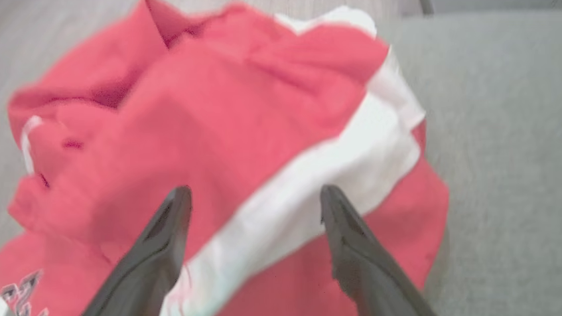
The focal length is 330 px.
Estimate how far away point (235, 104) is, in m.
0.120
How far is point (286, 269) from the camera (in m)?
0.123
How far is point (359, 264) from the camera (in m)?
0.078
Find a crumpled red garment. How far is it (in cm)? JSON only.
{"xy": [227, 115], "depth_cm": 11.7}
